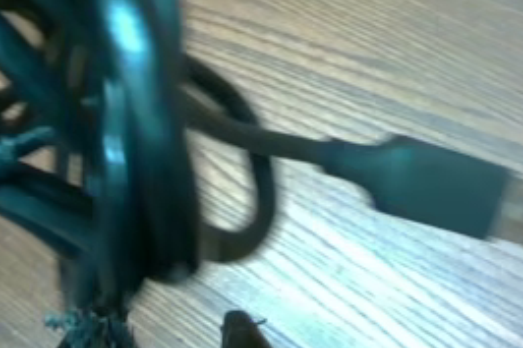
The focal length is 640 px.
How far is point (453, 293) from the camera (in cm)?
37.8
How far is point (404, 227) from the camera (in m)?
0.396
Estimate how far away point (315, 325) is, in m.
0.378
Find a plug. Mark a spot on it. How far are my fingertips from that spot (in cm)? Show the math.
Where the fingertips would meet: pixel (179, 341), depth ≈ 9.5 cm
Plug: pixel (433, 185), depth ≈ 11.2 cm
Forward = object depth - fingertip depth = 11.2 - 9.5 = 1.7 cm
Right of the fingertips ≈ 4.5 cm
Down from the fingertips ≈ -2.1 cm
Distance = √(forward² + right² + down²) = √(1.7² + 4.5² + (-2.1)²) = 5.2 cm
